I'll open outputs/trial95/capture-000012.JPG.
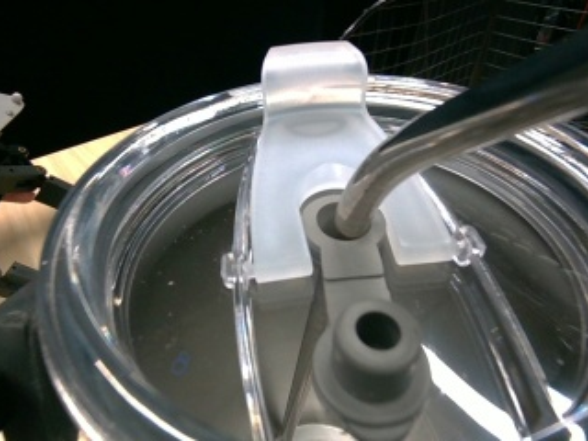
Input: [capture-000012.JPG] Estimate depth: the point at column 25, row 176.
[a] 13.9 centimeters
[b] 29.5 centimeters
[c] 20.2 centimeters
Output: [b]
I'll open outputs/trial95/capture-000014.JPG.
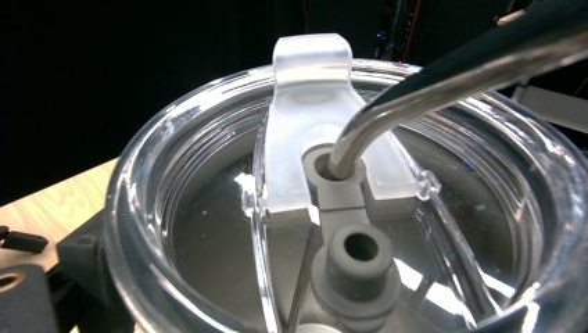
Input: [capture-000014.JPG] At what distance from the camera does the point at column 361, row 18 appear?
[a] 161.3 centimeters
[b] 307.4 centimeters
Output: [a]
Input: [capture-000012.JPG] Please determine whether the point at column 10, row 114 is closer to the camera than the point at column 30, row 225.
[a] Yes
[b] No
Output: [a]
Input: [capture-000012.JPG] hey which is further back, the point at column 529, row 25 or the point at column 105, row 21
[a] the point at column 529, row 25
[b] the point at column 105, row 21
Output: [a]
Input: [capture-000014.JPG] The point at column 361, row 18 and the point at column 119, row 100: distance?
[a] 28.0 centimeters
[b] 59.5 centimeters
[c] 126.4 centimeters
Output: [c]
